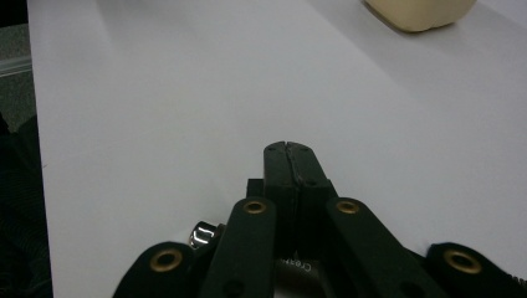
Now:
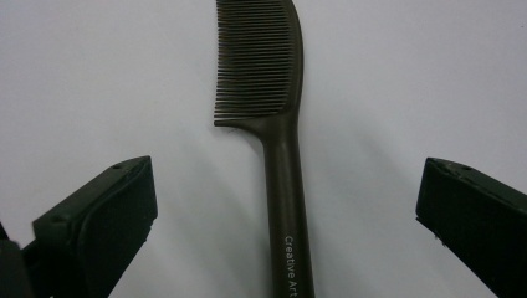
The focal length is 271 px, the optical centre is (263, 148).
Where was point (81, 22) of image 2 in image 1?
[187, 133]
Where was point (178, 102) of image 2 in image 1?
hidden
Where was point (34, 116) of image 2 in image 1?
[126, 222]
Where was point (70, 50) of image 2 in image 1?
[173, 158]
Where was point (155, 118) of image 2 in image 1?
hidden
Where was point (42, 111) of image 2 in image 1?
[135, 218]
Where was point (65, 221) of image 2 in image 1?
on the gripper
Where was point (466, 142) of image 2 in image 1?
out of view
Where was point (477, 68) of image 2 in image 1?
out of view
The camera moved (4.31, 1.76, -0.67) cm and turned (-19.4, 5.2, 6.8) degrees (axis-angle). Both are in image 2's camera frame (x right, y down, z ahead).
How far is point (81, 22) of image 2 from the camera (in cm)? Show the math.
Same point in image 1: (187, 133)
Lens distortion: small
With the camera's turn undone = (187, 133) rotated by (19.4, -5.2, -6.8) degrees = (145, 46)
Parallax in x = 145 - 81 = 64 px
Pixels from centre = 145 - 263 = -118 px
Depth = (focal length * move right - pixels from centre * move ahead) / parallax = (271 * 4.31 - (-118) * (-0.67)) / 64 = (1168.01 - 79.06) / 64 = 1088.95 / 64 = 17.0 cm
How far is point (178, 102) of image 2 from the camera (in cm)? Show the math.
Same point in image 1: hidden, so can't triangulate
Depth by eye ≈ 15.6 cm
